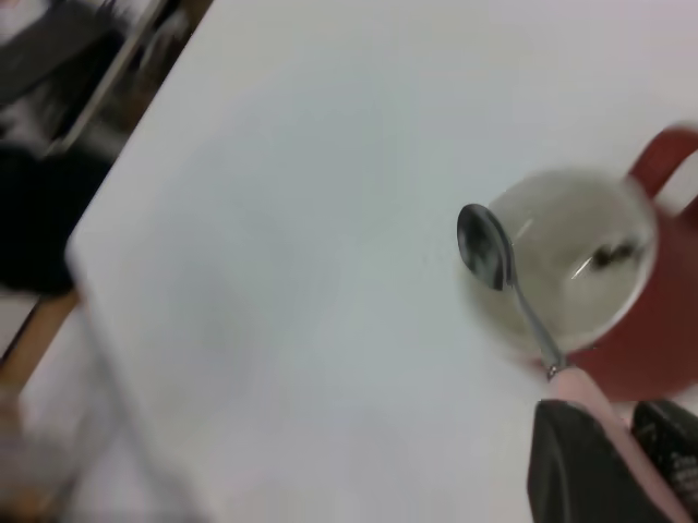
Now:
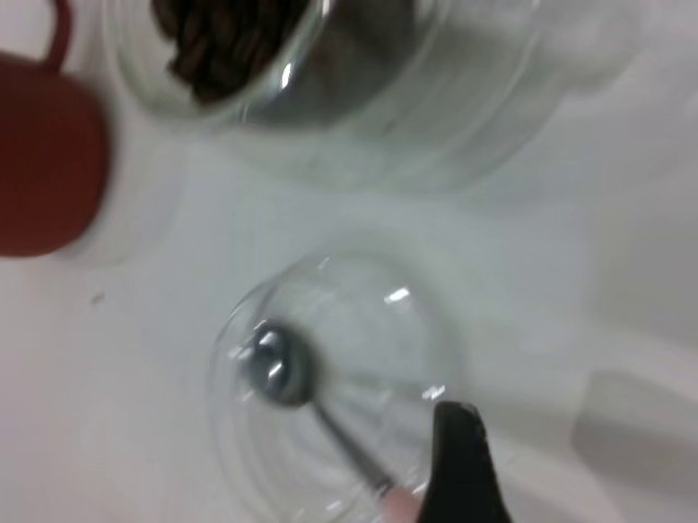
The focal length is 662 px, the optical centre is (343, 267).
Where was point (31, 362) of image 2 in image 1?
[493, 475]
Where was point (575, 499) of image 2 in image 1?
out of view
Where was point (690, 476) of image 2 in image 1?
out of view
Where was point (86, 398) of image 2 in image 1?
out of view
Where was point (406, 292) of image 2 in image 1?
out of view
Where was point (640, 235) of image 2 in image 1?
out of view
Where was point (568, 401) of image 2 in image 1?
out of view
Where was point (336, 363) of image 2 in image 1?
out of view
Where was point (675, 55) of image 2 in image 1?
out of view
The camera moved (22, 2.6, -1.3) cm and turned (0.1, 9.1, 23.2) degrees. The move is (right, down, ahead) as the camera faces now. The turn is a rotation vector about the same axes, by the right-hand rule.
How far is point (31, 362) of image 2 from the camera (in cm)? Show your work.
Match in image 1: (493, 475)
Lens distortion: small
Without the rotation = (493, 475) rotated by (-0.1, -9.1, -23.2) degrees = (455, 417)
Disparity in x = 455 - 31 = 424 px
Pixels from centre = 455 - 343 = 112 px
Depth = (focal length * move right - pixels from centre * move ahead) / disparity = (662 * 22 - 112 * (-1.3)) / 424 = (14564 - (-145.6)) / 424 = 14709.6 / 424 = 34.7 cm
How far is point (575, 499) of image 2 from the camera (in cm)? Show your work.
Match in image 1: out of view, so can't triangulate
Estimated depth ≈ 16.8 cm
